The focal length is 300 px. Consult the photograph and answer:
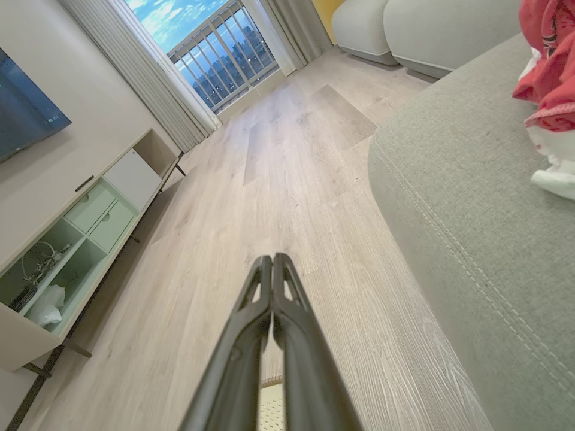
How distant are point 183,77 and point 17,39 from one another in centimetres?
160.7

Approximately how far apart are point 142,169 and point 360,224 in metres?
1.809

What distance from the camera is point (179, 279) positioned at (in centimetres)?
126.9

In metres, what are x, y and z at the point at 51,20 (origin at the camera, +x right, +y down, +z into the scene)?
(-2.219, -1.845, 2.597)

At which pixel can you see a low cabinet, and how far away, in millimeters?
(67, 251), 1375 millimeters

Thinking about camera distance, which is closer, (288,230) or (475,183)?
(475,183)

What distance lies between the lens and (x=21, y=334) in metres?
1.025

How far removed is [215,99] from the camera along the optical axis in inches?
145.96

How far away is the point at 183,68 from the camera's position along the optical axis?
11.410 ft

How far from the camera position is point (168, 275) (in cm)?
137.1

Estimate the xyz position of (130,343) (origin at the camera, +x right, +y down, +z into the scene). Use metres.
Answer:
(-0.604, 0.496, 1.109)

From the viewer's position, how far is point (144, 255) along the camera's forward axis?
1746 millimetres

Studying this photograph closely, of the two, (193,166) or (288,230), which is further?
(193,166)

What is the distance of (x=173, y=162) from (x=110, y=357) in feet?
6.073

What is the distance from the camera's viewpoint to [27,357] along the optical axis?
110.2 cm

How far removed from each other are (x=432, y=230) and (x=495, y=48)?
12.91 inches

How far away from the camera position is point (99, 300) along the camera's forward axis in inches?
65.02

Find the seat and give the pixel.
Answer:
(516, 251)

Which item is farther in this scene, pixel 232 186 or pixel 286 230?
pixel 232 186
